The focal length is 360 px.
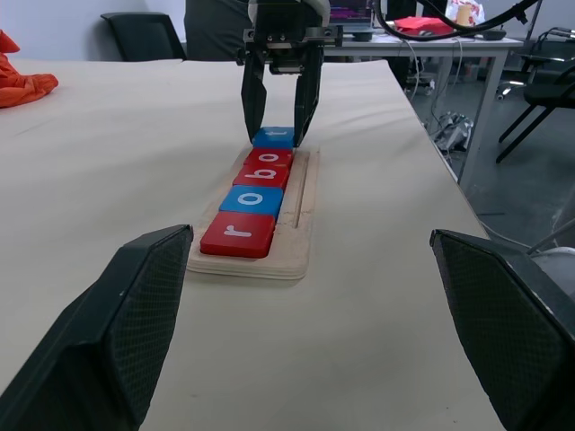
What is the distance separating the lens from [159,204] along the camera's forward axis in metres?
0.22

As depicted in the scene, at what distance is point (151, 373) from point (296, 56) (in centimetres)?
25.6

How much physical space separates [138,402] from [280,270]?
0.320 ft

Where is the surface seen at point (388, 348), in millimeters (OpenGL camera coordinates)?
(36, -47, -125)

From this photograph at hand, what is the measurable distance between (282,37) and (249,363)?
0.741ft

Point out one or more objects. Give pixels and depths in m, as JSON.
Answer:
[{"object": "wooden tray", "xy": [305, 225], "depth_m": 0.185}]

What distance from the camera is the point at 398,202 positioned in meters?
0.22

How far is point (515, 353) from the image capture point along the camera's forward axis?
0.216 ft

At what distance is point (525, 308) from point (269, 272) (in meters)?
0.11

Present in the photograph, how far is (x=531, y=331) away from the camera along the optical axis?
0.203ft

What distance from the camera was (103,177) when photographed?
0.25 m

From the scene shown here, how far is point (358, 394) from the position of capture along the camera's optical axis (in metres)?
0.11

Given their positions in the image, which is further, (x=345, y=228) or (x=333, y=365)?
(x=345, y=228)

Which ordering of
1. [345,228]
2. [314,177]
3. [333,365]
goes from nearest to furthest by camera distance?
[333,365] < [345,228] < [314,177]

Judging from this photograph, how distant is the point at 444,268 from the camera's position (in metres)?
0.10

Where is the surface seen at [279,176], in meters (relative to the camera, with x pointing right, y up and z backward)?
(-0.004, 0.026, -0.227)

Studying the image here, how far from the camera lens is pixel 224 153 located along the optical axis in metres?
0.28

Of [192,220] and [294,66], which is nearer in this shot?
[192,220]
